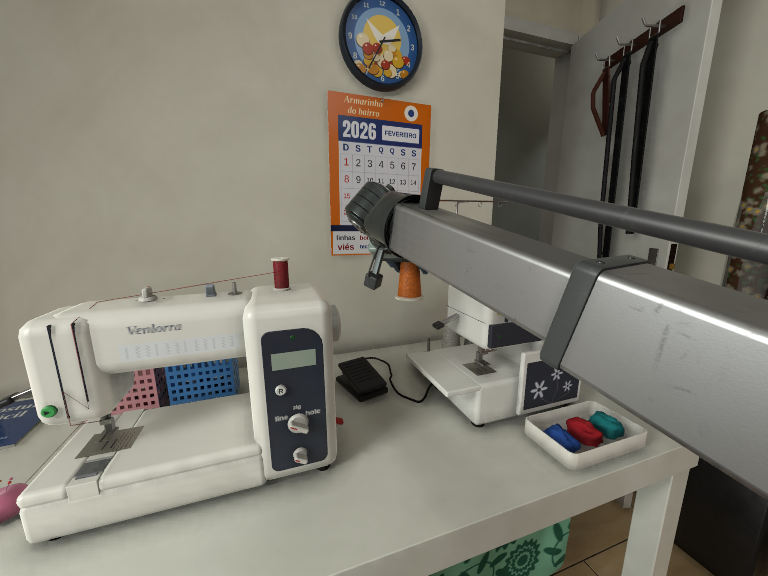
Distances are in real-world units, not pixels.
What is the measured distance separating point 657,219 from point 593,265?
45mm

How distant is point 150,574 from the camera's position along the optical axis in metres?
0.385

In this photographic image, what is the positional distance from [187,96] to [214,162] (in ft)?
0.513

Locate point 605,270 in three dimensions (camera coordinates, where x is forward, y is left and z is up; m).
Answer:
(0.200, -0.139, 0.011)

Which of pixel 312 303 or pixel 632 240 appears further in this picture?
pixel 632 240

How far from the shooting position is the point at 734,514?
1.034 metres

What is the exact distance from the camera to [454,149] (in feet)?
3.408

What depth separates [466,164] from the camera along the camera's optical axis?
3.489ft

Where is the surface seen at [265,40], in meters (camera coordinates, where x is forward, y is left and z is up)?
(0.810, 0.302, 0.630)

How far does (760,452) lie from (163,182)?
1.030m

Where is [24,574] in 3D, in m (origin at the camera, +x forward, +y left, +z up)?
(0.385, 0.436, -0.347)

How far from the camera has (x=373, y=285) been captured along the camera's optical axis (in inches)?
21.26

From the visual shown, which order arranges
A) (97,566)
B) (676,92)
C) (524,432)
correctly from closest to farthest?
(97,566), (524,432), (676,92)

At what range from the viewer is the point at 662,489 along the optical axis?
2.103 ft

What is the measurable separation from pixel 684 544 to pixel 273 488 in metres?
1.574

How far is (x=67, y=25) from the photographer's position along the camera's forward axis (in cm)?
68.5

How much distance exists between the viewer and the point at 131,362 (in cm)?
44.5

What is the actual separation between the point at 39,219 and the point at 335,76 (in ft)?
2.617

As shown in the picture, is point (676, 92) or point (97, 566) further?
point (676, 92)

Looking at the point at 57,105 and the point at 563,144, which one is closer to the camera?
the point at 57,105

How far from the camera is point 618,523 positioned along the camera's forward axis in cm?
128.8

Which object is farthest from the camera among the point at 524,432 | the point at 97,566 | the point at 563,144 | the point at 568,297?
the point at 563,144

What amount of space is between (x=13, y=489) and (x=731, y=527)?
184.5 cm
